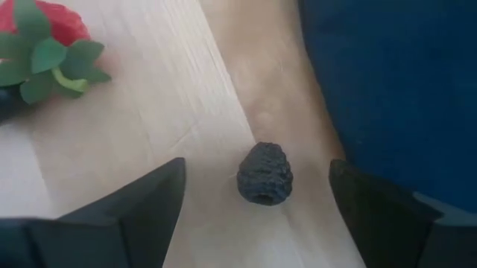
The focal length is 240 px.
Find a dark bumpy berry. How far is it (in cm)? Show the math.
Position in the image: (264, 176)
Opposite edges: (262, 204), (267, 143)
Span in pixels = √((267 - 262)² + (204 - 143)²) = 61 px
Actual span ≈ 2.5 cm
Distance = focal length × actual span / span in pixels = 240 × 2.5 / 61 = 9.8 cm
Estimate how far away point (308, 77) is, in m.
0.122
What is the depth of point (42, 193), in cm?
10.0
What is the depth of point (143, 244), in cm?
6.7
